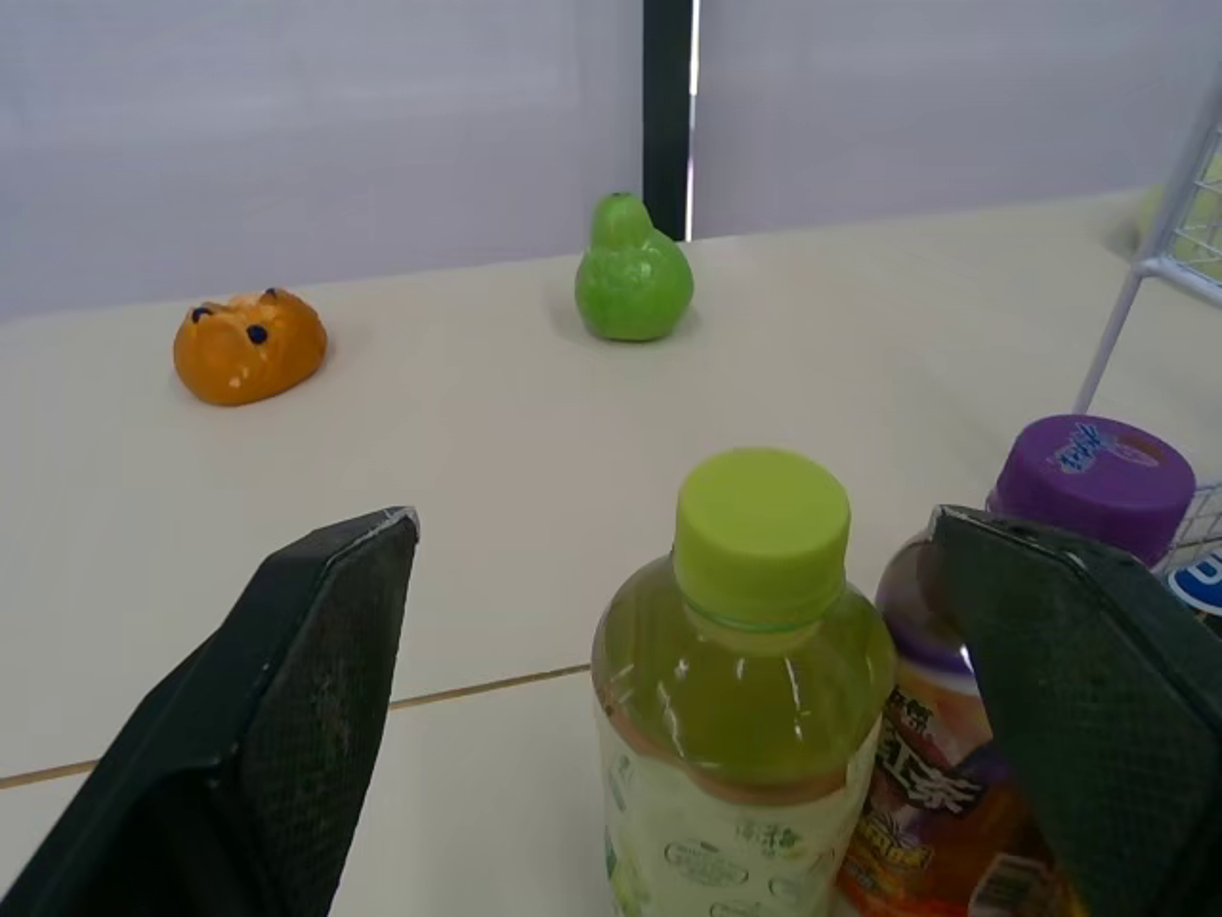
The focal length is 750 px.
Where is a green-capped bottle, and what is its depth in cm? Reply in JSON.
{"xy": [743, 709], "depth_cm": 12.9}
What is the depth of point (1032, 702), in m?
0.078
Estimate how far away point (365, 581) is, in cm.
8.0
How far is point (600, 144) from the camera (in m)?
0.703
